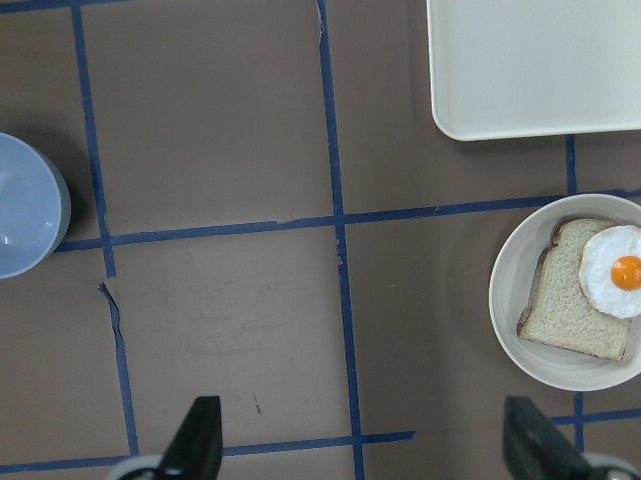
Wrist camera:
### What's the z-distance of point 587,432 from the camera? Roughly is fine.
50 cm

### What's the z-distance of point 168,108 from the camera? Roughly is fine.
47 cm

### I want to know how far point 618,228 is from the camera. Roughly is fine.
46 cm

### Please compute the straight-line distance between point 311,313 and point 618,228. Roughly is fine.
32 cm

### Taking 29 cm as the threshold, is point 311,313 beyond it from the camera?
yep

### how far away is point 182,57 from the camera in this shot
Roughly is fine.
46 cm

